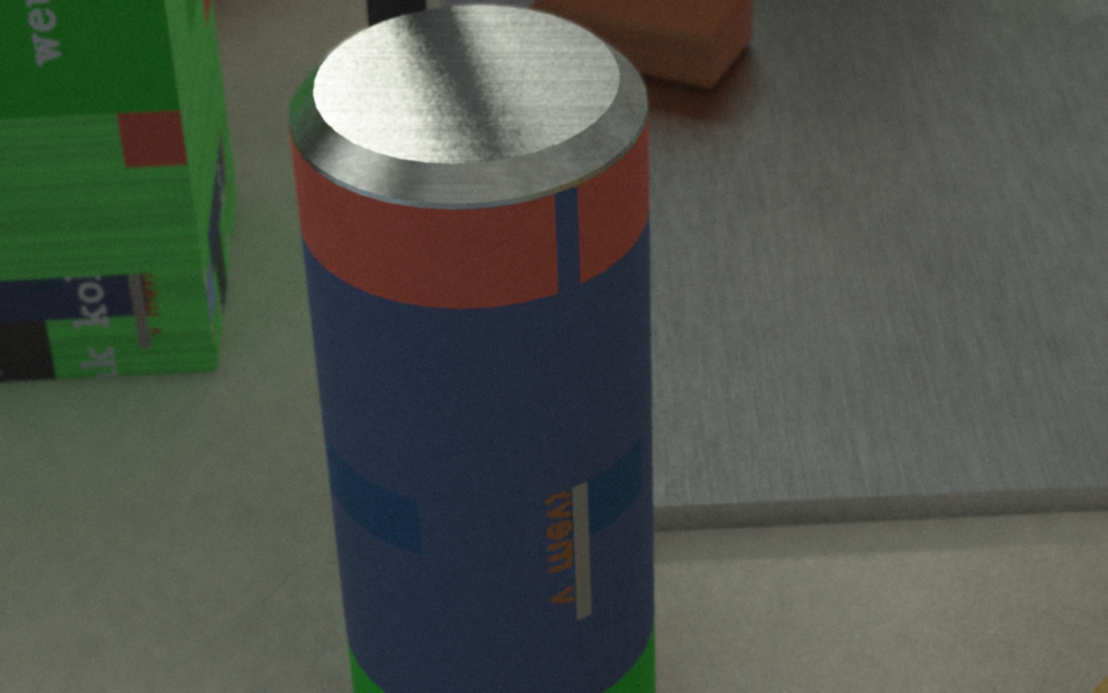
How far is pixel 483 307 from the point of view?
35.9 centimetres

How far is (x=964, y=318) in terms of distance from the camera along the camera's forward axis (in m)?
0.531

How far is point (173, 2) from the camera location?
493 mm

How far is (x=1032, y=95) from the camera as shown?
601mm

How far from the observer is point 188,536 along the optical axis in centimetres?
49.2

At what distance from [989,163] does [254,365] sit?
176mm

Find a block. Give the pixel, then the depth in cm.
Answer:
[665,33], 60.4 cm

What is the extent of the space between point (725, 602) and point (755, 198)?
128 mm

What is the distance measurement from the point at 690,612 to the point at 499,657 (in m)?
0.077

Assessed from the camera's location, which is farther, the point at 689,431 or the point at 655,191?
the point at 655,191

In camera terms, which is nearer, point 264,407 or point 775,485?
point 775,485

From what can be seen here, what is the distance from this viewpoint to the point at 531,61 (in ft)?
1.218

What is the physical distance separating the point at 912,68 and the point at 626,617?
0.801 ft

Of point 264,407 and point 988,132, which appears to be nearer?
point 264,407

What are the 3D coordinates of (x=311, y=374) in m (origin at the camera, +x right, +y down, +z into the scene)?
(-0.052, 0.006, 0.533)

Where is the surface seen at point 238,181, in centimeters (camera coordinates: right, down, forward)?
(-7.5, -3.9, 59.5)

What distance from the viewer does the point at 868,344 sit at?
1.721 feet

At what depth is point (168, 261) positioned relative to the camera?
0.516m
